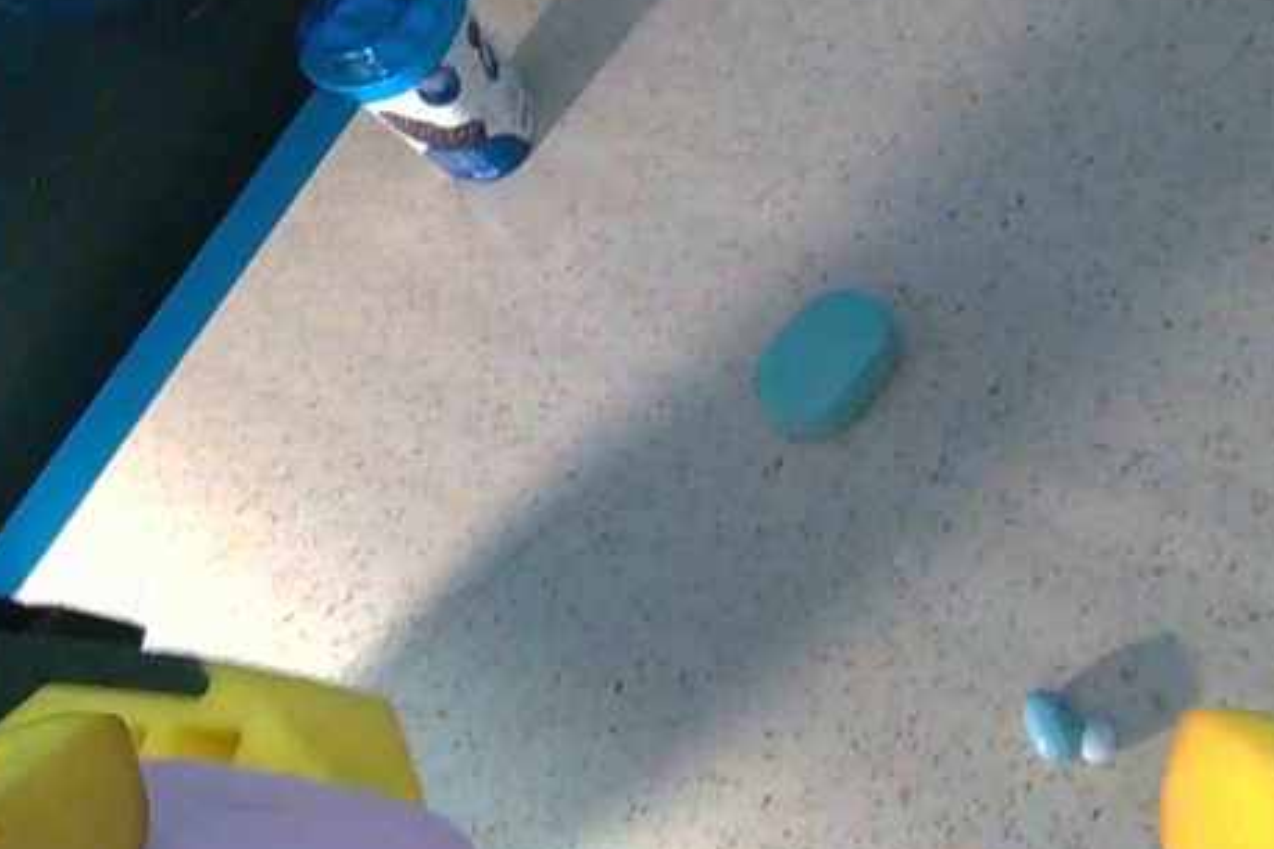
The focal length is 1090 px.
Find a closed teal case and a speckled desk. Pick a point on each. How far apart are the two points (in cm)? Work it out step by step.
Closed teal case: pixel (825, 364), depth ≈ 40.8 cm
Speckled desk: pixel (1186, 106), depth ≈ 41.6 cm
Difference in the image plane ≈ 17.3 cm
Depth difference = 41.6 - 40.8 = 0.8 cm
Distance = √(difference in the image plane² + depth difference²) = √(17.3² + 0.8²) = 17.3 cm
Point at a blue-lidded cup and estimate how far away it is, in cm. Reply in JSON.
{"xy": [414, 62], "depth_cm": 50.6}
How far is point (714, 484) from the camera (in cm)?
43.6
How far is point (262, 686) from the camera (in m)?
0.145
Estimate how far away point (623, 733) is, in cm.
40.2
